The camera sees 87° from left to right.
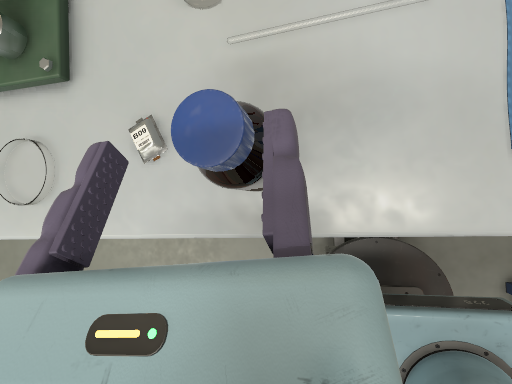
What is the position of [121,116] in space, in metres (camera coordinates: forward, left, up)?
(0.338, 0.168, 0.094)

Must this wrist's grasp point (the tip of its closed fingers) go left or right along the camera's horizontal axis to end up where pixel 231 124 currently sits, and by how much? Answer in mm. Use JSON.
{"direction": "left", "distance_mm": 19}

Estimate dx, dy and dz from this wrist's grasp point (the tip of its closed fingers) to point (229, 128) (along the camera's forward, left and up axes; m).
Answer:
(0.043, 0.020, 0.009)

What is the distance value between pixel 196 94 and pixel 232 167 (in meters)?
0.05

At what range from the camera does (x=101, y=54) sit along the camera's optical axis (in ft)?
1.14

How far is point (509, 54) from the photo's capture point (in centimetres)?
24.8

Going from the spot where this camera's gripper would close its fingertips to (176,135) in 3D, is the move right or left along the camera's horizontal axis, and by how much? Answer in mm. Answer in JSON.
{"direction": "left", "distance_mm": 53}

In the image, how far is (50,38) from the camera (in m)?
0.34

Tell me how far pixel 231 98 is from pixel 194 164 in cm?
4.4

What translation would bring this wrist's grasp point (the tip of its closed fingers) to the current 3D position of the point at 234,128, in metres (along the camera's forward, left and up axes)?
(0.042, 0.017, 0.009)

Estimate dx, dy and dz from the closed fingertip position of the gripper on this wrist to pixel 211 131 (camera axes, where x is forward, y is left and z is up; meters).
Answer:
(0.045, 0.031, 0.008)

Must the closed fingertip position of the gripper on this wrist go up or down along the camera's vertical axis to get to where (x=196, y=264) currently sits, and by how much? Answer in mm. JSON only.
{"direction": "down", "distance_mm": 46}

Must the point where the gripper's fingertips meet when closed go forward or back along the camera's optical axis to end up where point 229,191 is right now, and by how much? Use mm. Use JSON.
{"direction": "forward", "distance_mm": 190}

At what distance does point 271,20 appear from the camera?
299 millimetres

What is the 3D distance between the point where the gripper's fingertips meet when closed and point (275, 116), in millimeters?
11

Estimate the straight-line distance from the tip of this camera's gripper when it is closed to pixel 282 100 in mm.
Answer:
194

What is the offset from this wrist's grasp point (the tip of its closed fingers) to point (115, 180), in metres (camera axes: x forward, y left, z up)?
(0.011, 0.070, -0.023)

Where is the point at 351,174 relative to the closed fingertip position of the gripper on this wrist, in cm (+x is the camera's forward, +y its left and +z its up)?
(16.2, -9.3, -1.0)

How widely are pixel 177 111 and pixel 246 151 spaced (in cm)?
4.9

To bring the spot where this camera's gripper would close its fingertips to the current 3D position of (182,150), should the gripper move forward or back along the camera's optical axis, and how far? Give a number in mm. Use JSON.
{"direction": "forward", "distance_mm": 49}
